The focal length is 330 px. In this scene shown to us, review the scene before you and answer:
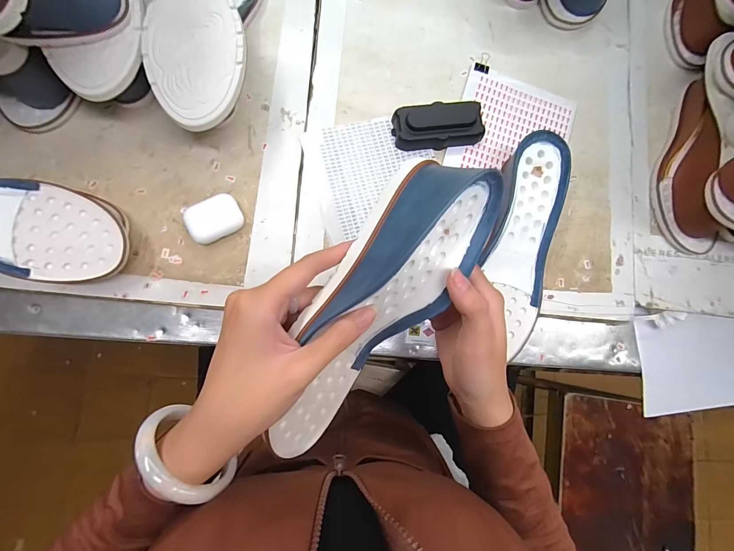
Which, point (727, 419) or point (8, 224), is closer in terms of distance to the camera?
point (8, 224)

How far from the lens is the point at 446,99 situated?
413 mm

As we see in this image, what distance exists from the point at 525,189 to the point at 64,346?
1.389m

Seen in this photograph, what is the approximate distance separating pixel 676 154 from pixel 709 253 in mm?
137

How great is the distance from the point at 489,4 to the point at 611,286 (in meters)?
0.406

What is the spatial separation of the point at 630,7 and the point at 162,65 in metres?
0.630

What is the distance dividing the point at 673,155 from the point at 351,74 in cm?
43.3

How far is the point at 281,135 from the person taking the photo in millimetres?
397

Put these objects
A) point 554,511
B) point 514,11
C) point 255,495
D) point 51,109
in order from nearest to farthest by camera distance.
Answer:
point 255,495, point 554,511, point 51,109, point 514,11

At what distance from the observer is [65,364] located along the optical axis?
1.074 metres

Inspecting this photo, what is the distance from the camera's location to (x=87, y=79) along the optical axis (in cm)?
31.6

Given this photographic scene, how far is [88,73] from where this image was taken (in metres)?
0.316

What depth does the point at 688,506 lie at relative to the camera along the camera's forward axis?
65.2 centimetres

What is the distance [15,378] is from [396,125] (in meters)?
1.447

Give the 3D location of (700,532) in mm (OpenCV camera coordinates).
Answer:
(1248, 959, 1235)

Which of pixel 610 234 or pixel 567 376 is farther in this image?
pixel 567 376

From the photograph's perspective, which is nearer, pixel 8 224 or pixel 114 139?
pixel 8 224

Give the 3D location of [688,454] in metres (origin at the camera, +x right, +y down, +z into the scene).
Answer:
(0.644, 0.358, 0.663)

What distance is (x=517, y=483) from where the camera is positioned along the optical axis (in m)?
0.280

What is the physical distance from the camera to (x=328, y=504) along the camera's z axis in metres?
0.209

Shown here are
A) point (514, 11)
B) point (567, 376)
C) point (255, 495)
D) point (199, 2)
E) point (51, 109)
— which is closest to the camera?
point (255, 495)

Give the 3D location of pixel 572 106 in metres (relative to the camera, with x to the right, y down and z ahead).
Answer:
(0.271, -0.222, 0.435)

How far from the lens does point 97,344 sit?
108.3cm
